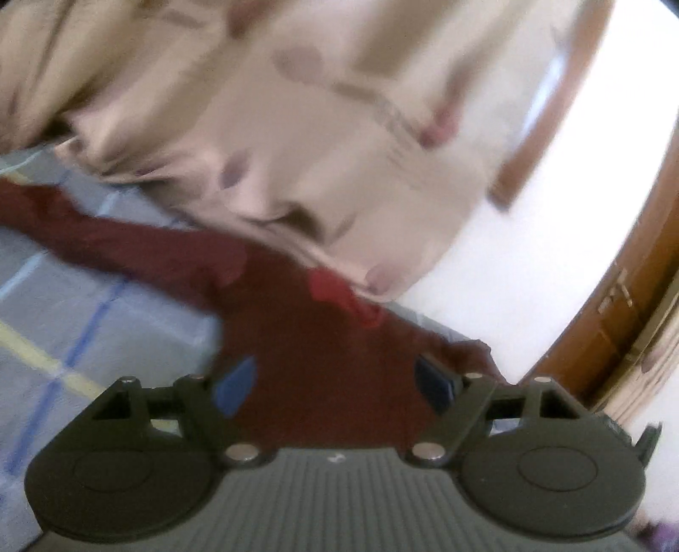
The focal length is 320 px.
| the cream blanket near (297, 148) z distance from camera | 518 mm. |
| extra camera distance pixel (505, 257) compared to pixel (480, 189) | 98 mm. |
| deeper object, pixel (189, 350) vs the dark red long-sleeved cloth garment near (306, 339) | The dark red long-sleeved cloth garment near (306, 339). |
